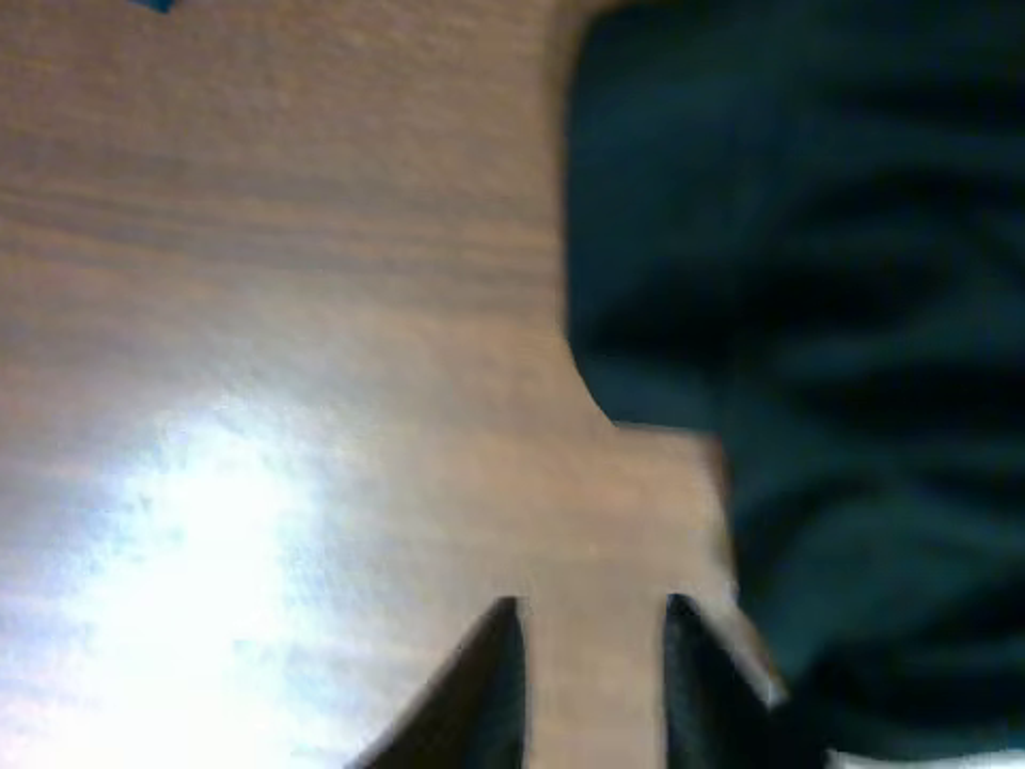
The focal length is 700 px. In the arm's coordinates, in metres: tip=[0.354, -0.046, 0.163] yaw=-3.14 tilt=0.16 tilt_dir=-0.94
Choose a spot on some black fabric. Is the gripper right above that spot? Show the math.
Black fabric: pixel (940, 321)
Where the gripper would land: (643, 334)
Gap right in the picture ≈ 0.104 m
Gap up in the picture ≈ 0.009 m
Picture right, in the arm's axes = (cos(yaw), sin(yaw)) = (cos(-3.14), sin(-3.14)) = (-1.000, -0.002)
Picture up, in the arm's axes = (-sin(yaw), cos(yaw)) = (0.002, -1.000)
Move = gap right * picture right + gap up * picture up = 0.104 * (-1.000, -0.002) + 0.009 * (0.002, -1.000) = (-0.104, -0.009) m
Goal = tip + move = (0.354, -0.046) + (-0.104, -0.009) = (0.250, -0.055) m
Distance to move = sqrt((-0.104)^2 + (-0.009)^2) = 0.104 m
Lined up (within 0.02 m)? 0.104 >= 0.02, so no
